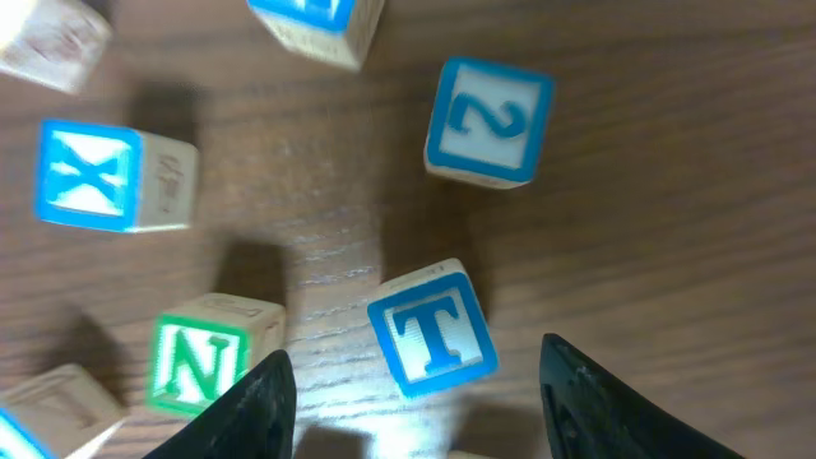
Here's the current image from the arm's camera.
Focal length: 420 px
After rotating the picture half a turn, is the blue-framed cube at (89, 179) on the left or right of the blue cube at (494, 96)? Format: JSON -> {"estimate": "right"}
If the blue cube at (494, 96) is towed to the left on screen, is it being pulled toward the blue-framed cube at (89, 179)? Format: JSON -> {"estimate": "yes"}
